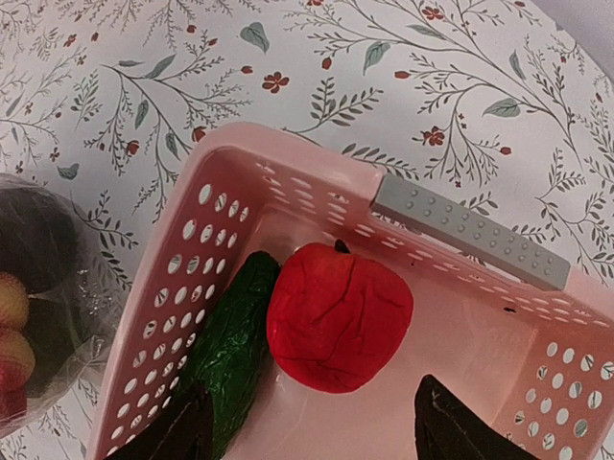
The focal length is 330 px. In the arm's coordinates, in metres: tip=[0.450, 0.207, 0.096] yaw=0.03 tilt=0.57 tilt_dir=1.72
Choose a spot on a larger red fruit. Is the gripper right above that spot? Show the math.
Larger red fruit: at (340, 309)
Going straight down, the gripper lands at: (316, 371)
Offset right in the picture ~ 0.009 m
Offset up in the picture ~ 0.026 m
Picture right, in the arm's axes = (cos(yaw), sin(yaw)) = (cos(0.03), sin(0.03)) = (1.000, 0.030)
Picture up, in the arm's axes = (-sin(yaw), cos(yaw)) = (-0.030, 1.000)
Move = offset right * picture right + offset up * picture up = 0.009 * (1.000, 0.030) + 0.026 * (-0.030, 1.000) = (0.008, 0.026) m
Goal = tip + move = (0.450, 0.207) + (0.008, 0.026) = (0.458, 0.233) m
Length of the move = sqrt(0.008**2 + 0.026**2) = 0.027 m
Lined up (within 0.02 m)? 0.027 >= 0.02, so no
